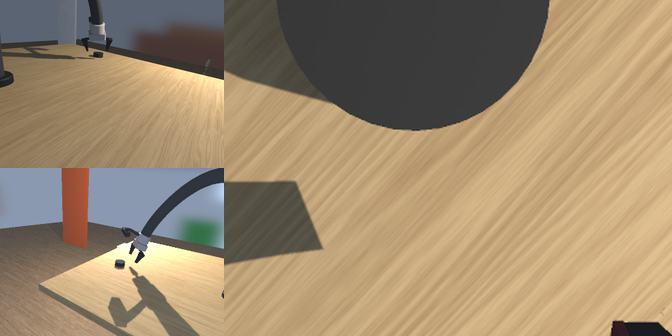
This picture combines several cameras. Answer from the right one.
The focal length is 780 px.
How far from the camera would you say the cap at (413, 18) is?
Looks like 14.6cm.
Work out how far point (547, 191) is from the cap at (413, 18).
Approximately 5.6cm.
Need depth of point (338, 63) from the camera.
Maybe 14.4cm.
How far from the camera would you say point (552, 178) is?
Roughly 17.9cm.
Compute the depth of point (547, 191) in camera coordinates.
About 17.9cm from the camera.
I'd like the distance from the camera to point (667, 276).
Close to 18.9cm.
How far does point (669, 89) lie from the point of view of this shot?
That's 18.1cm.
Work out how far point (659, 116) is from the camera's viewpoint.
About 18.1cm.
